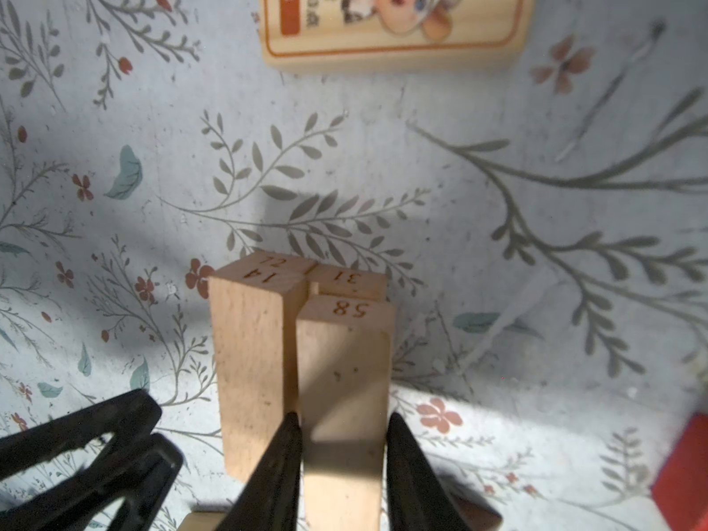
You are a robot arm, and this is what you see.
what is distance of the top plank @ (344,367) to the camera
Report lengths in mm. About 76 millimeters from the camera.
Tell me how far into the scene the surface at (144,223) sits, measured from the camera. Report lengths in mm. That's 123 millimeters.
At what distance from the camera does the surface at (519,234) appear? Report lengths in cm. About 8.2 centimeters.
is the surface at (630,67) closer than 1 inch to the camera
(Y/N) N
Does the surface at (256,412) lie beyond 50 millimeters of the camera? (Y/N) Y
